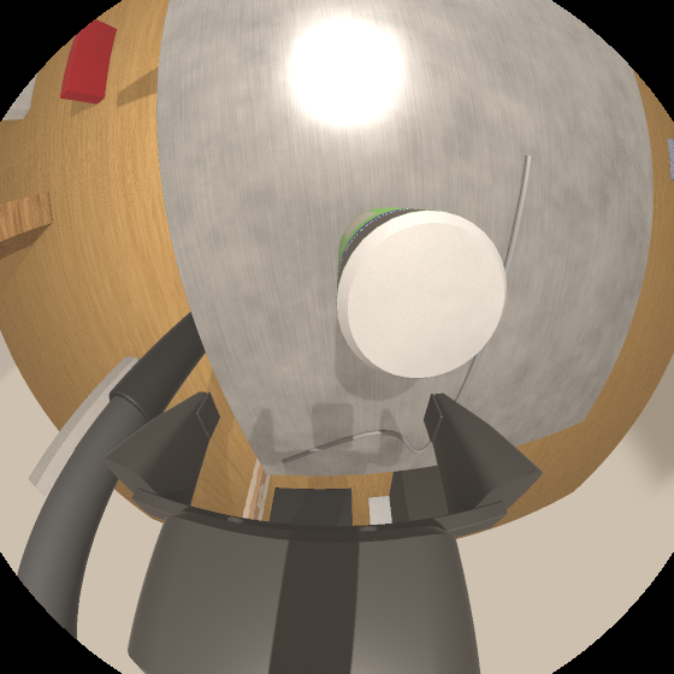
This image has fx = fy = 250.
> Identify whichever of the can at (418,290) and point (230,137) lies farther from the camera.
point (230,137)
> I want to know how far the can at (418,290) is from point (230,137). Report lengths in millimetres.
184
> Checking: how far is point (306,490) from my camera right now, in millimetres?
1599
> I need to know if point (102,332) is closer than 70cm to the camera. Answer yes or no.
no
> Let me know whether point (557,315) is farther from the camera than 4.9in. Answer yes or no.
yes
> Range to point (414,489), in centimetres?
106.9
